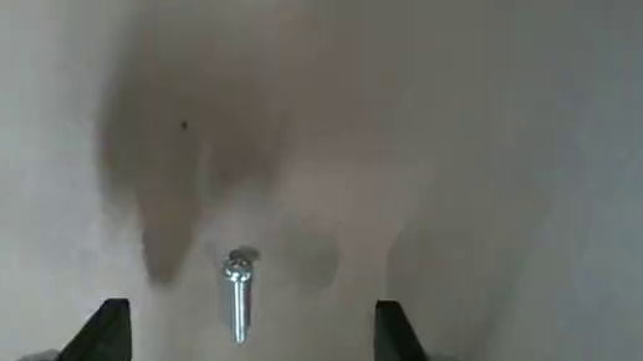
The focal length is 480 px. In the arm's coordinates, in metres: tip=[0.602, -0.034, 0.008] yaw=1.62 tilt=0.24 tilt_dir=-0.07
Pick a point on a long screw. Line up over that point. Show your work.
Long screw: at (239, 293)
Going straight down, the gripper lands at: (257, 295)
Offset right in the image ≈ -0.006 m
Offset up in the image ≈ 0.004 m
Image right, in the arm's axes = (cos(yaw), sin(yaw)) = (cos(1.62), sin(1.62)) = (-0.049, 0.999)
Image up, in the arm's axes = (-sin(yaw), cos(yaw)) = (-0.999, -0.049)
Move = offset right × image right + offset up × image up = -0.006 × (-0.049, 0.999) + 0.004 × (-0.999, -0.049) = (-0.004, -0.006) m
Target = tip + move = (0.602, -0.034) + (-0.004, -0.006) = (0.598, -0.040) m
Length of the move = √((-0.004)² + (-0.006)²) = 0.007 m
Lined up before moving (within 0.02 m)? 0.007 < 0.02, so yes
